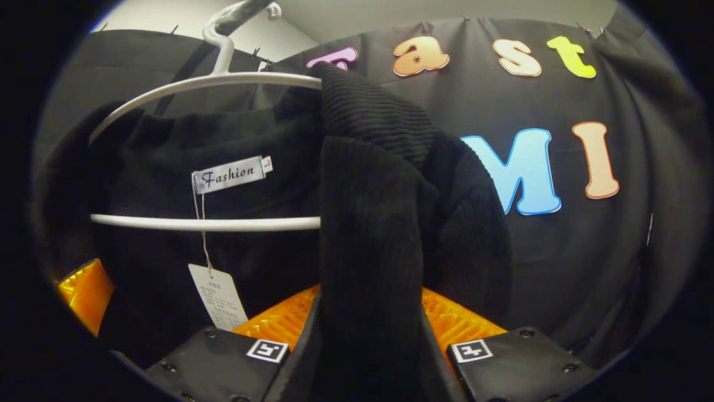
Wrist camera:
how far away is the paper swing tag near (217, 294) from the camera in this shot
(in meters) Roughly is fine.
It's about 0.12 meters away.
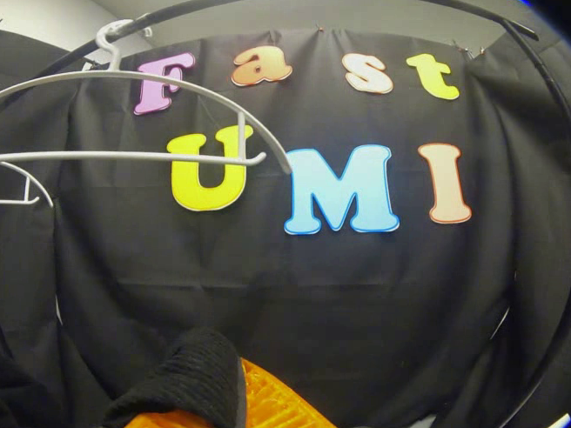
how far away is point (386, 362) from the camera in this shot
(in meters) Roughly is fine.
It's about 0.75 meters away.
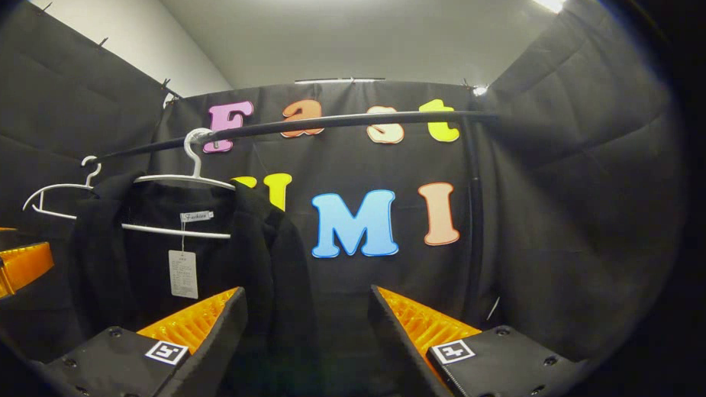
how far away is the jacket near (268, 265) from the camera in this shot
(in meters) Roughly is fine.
It's about 0.36 meters away.
